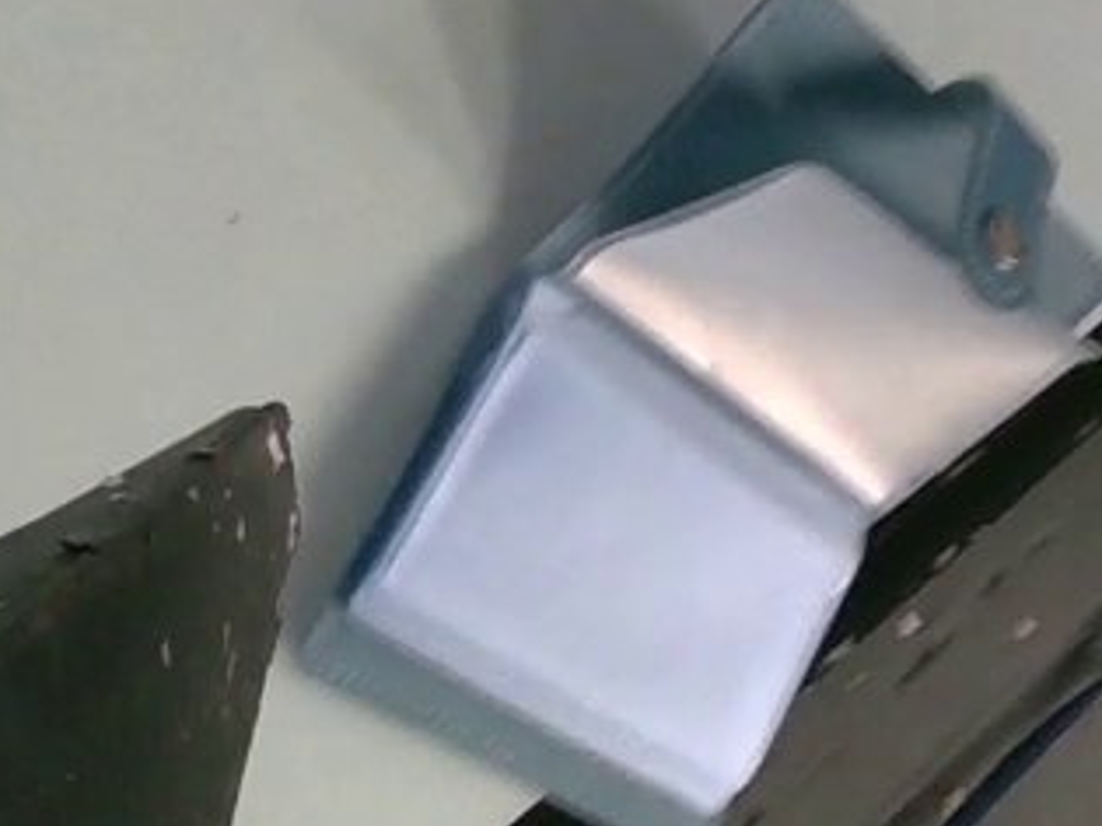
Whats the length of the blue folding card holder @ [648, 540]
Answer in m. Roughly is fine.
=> 0.15m
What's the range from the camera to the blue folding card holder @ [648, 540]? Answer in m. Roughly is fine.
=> 0.29m
